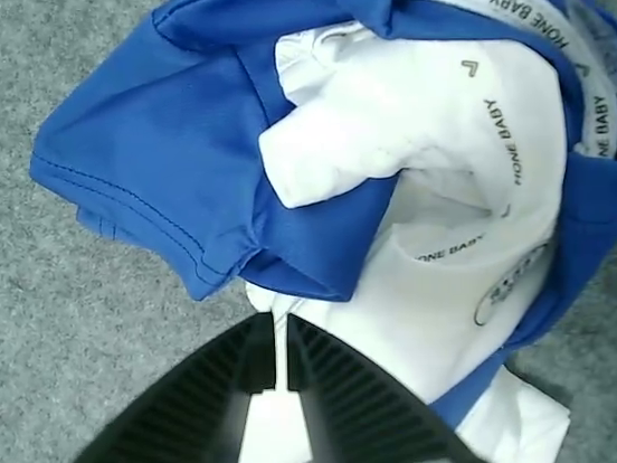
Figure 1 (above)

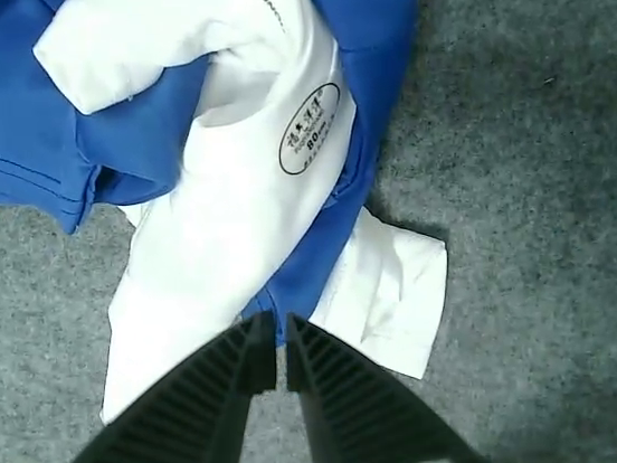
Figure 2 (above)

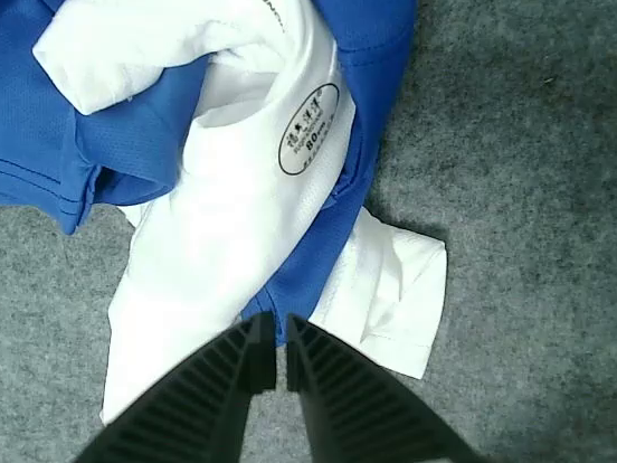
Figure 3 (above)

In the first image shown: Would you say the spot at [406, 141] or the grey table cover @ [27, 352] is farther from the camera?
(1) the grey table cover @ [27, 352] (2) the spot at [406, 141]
(1)

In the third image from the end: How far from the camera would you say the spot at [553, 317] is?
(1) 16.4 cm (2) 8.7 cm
(1)

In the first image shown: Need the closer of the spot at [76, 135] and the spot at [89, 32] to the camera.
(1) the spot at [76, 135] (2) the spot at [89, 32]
(1)

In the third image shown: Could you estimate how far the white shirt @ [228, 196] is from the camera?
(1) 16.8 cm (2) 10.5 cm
(1)

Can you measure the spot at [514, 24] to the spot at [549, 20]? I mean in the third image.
1.4 cm.

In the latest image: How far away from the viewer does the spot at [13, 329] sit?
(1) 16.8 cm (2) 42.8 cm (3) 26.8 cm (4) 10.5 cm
(3)

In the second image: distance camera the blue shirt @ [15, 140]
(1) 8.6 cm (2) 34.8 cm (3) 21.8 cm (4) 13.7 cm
(3)

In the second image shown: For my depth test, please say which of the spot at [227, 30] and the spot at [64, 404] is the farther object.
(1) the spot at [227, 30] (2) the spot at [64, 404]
(2)

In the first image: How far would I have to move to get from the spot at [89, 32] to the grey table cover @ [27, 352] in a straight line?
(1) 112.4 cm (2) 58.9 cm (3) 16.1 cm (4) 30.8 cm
(3)

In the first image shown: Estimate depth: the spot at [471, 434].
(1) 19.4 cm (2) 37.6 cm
(1)

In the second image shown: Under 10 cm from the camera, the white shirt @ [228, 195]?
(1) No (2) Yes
(1)

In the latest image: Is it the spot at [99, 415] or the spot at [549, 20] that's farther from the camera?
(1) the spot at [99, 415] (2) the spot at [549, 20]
(1)

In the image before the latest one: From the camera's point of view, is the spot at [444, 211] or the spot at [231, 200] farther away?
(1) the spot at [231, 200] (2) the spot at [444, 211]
(2)

